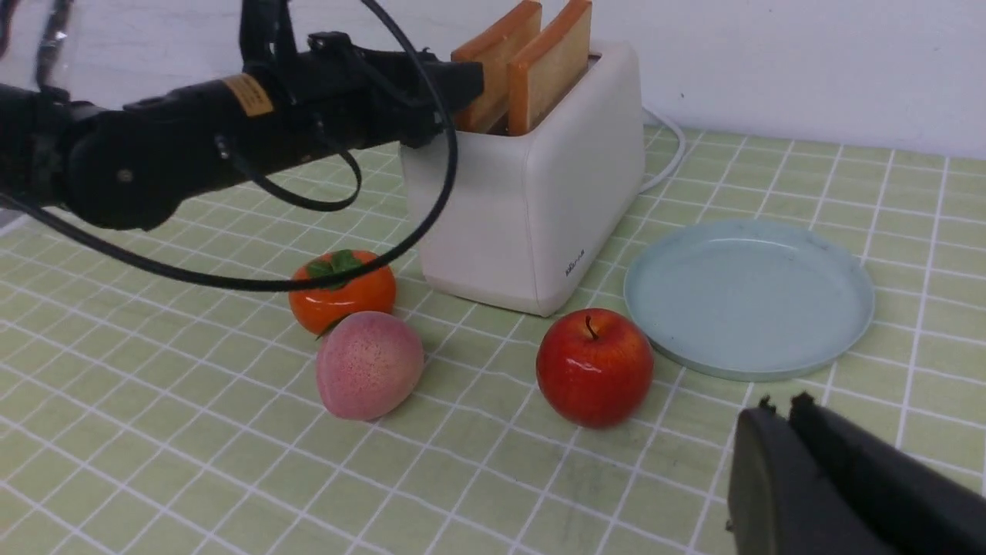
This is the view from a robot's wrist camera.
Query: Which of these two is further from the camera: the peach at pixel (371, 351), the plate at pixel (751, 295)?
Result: It's the plate.
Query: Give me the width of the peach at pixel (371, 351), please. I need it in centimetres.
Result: About 7.7 cm.
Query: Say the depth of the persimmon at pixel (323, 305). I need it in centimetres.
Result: I'd estimate 57.0 cm.
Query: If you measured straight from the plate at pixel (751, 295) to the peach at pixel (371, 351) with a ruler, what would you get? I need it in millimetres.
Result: That's roughly 308 mm.
